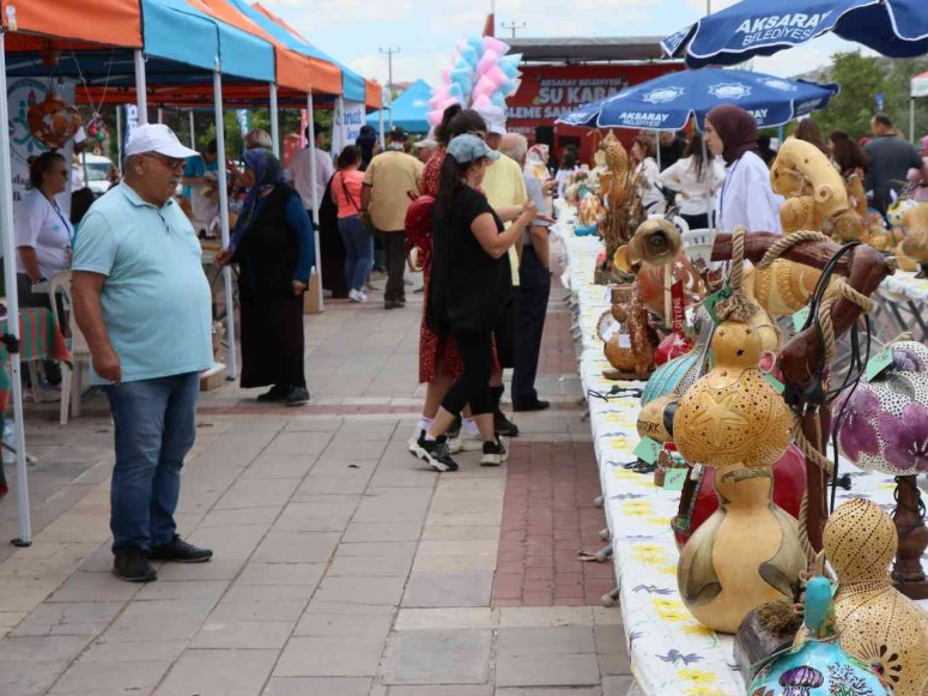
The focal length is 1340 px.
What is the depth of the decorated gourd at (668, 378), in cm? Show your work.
Endpoints: (641, 397), (703, 360)
Actual size ≈ 20.2 cm
Apparent size = √((703 - 641)² + (397 - 360)²) = 72 px
Depth = focal length · actual size / apparent size = 1340 · 20.2 / 72 = 375.9 cm
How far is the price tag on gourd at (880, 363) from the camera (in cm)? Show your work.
Endpoints: (862, 377), (893, 352)
Actual size ≈ 8.4 cm
Apparent size = √((893 - 862)² + (377 - 352)²) = 40 px
Depth = focal length · actual size / apparent size = 1340 · 8.4 / 40 = 281.4 cm
